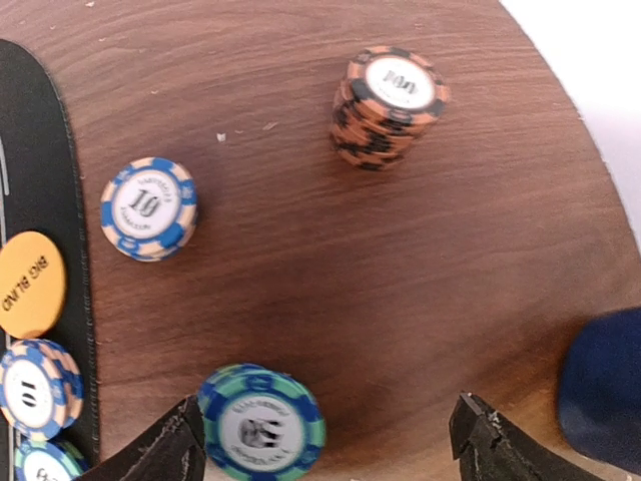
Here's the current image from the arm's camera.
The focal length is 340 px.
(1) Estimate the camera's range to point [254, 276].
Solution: 13.3 cm.
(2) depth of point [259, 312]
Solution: 13.0 cm.
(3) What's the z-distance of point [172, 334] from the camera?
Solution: 12.2 cm.
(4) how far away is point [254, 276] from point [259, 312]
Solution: 1.5 cm.
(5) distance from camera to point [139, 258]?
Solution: 11.9 cm.
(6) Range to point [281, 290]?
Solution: 13.3 cm.
